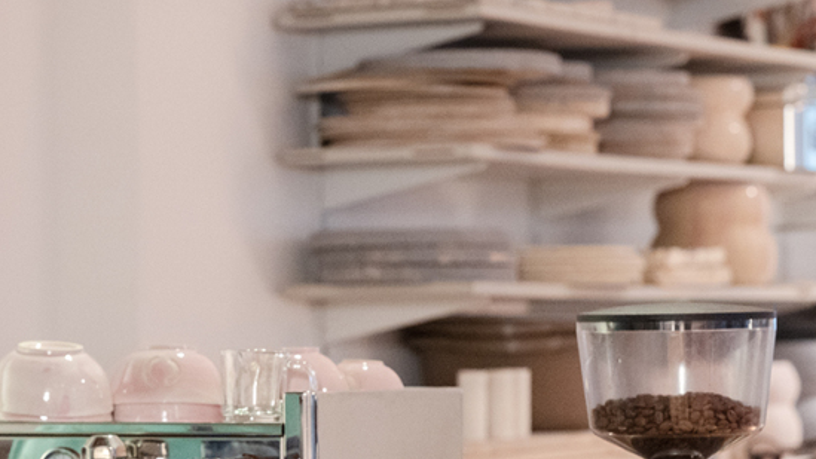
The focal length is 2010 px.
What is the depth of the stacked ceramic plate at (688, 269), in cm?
419.9
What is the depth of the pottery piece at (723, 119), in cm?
434.0
